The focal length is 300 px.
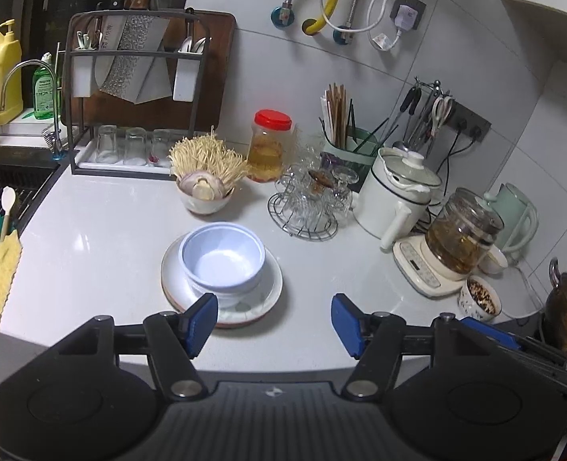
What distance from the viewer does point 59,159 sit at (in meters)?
0.59

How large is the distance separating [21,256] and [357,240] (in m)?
0.71

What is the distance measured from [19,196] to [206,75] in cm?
57.5

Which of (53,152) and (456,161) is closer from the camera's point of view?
(53,152)

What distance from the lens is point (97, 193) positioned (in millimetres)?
548

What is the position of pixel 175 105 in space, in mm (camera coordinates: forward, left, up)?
(606, 244, 285)

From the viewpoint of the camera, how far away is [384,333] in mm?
88

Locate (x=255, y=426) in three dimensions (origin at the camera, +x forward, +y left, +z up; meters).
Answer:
(0.048, 0.005, -0.037)

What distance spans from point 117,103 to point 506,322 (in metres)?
1.12

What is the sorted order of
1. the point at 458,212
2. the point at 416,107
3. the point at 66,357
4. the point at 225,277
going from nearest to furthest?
the point at 66,357 < the point at 225,277 < the point at 458,212 < the point at 416,107

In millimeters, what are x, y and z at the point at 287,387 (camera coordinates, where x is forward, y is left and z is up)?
(60, -1, -35)

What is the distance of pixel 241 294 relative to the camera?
1.290 ft

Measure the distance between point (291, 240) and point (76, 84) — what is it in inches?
22.41

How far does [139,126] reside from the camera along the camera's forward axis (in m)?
0.62

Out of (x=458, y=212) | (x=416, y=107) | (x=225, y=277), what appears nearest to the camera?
(x=225, y=277)

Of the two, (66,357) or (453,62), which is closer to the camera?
(66,357)

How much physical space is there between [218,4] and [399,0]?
17.81 inches

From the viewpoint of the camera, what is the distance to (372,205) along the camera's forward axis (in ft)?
2.28

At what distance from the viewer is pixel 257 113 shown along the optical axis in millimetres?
696

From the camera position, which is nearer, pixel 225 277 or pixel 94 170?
pixel 225 277

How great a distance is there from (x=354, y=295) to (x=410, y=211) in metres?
0.22

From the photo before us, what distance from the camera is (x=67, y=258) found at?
16.15 inches

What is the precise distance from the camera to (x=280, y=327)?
454mm
